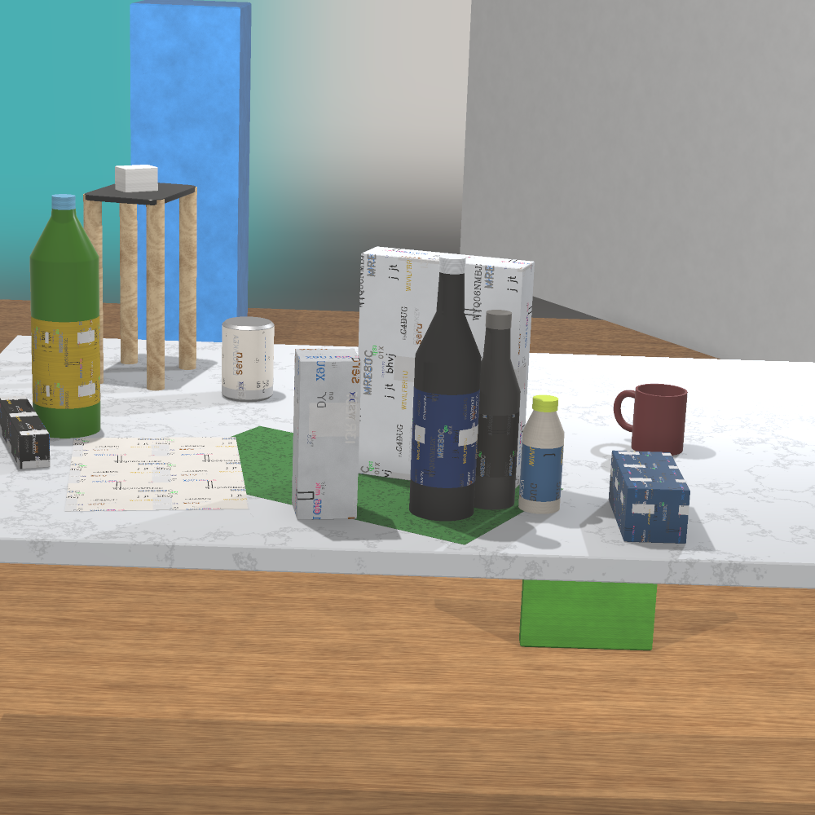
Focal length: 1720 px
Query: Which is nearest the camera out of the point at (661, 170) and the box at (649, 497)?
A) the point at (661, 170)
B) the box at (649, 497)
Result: B
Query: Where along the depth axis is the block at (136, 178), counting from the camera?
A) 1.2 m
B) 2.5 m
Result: B
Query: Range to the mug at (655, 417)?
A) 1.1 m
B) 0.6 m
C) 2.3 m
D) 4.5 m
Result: C
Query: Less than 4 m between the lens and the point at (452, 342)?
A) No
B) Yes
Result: B
